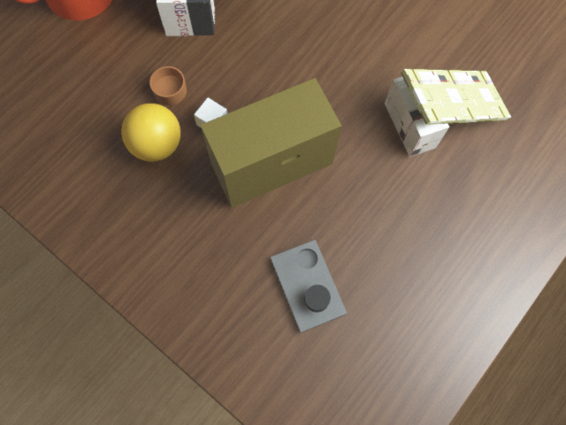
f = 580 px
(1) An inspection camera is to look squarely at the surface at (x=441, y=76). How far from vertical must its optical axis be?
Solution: 30°.
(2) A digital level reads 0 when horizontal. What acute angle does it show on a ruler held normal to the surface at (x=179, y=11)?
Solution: 0°.
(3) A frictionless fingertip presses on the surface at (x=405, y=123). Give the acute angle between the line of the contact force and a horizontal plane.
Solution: 0°.
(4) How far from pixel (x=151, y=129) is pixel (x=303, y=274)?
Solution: 23.3 cm.
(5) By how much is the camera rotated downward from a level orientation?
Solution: 72°.
